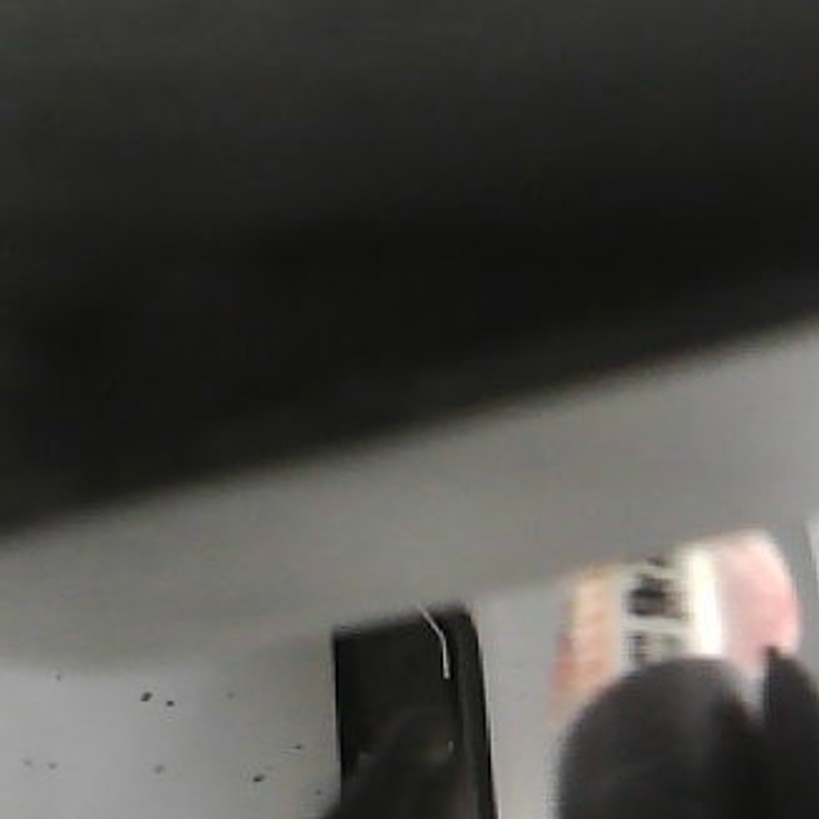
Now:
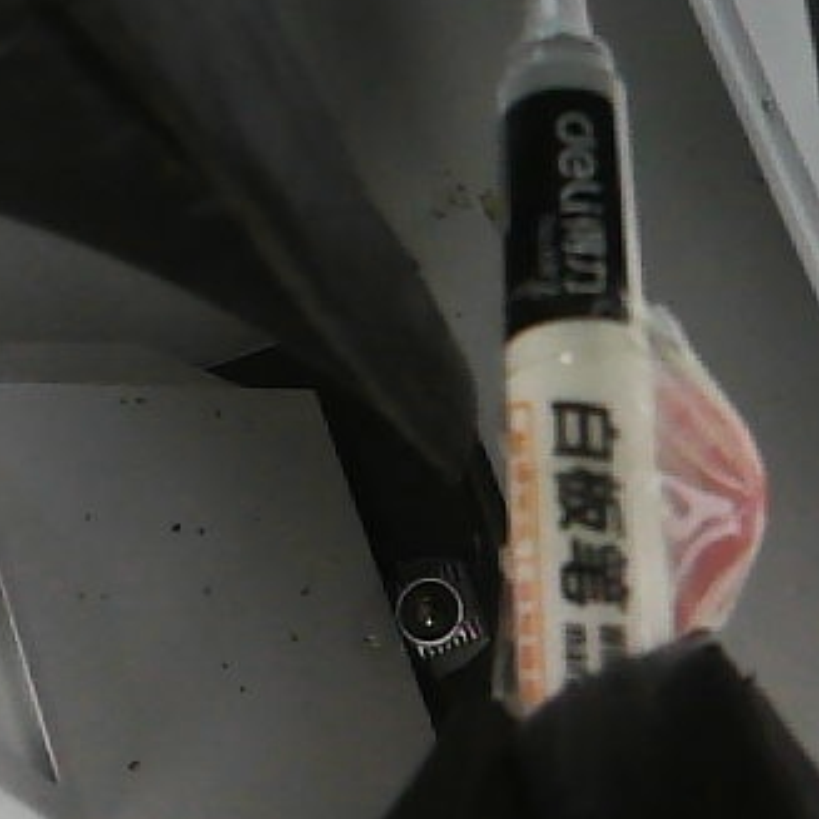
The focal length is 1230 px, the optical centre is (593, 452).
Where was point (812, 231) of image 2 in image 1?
out of view
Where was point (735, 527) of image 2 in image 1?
moved
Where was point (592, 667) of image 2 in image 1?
moved
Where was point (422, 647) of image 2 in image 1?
out of view
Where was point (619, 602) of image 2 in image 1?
moved
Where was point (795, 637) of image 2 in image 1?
out of view
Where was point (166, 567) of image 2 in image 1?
[123, 738]
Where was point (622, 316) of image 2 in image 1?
moved
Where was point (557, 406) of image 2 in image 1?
moved
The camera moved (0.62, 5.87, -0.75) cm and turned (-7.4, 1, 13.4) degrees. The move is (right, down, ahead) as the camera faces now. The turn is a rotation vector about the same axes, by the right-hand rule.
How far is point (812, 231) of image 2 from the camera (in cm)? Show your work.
Same point in image 1: out of view, so can't triangulate
Depth by eye ≈ 42.8 cm
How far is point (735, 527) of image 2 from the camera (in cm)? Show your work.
Same point in image 1: it moved, so can't triangulate
Depth by eye ≈ 13.8 cm
